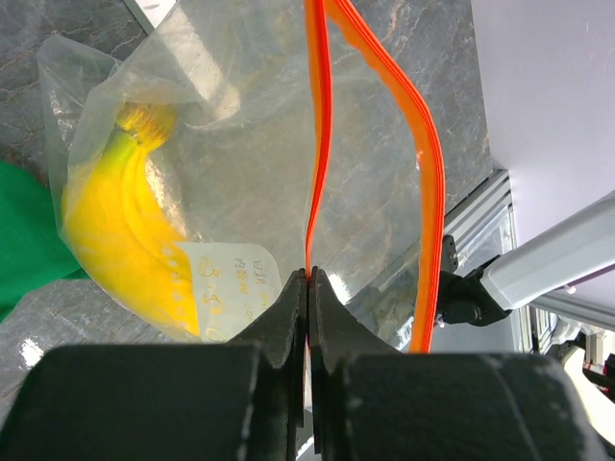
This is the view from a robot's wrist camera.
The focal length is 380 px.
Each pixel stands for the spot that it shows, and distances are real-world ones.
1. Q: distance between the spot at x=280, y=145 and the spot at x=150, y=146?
5.5in
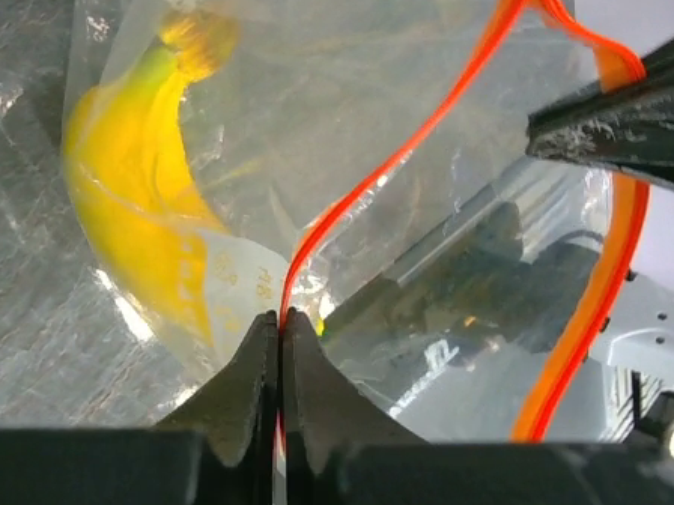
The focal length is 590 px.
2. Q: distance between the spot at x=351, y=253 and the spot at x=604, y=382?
22.1in
